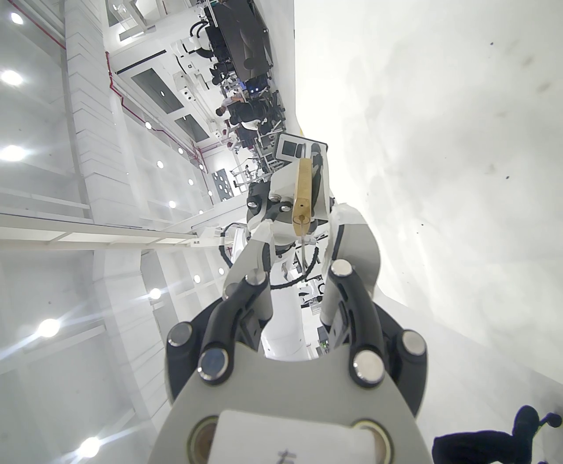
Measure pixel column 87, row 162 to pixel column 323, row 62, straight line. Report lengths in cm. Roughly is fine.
431 centimeters
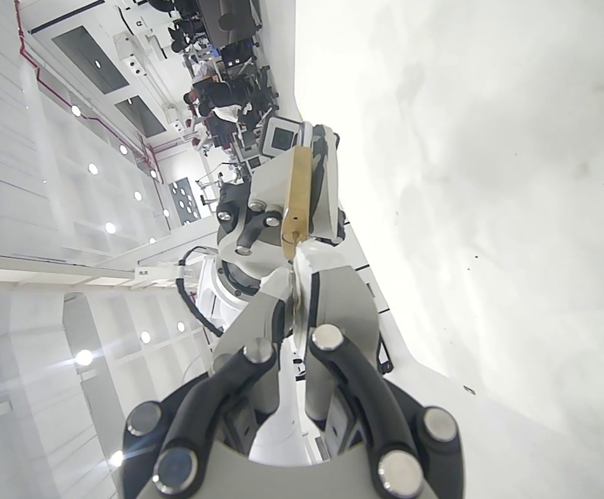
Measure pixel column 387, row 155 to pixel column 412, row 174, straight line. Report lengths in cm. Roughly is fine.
5 centimeters
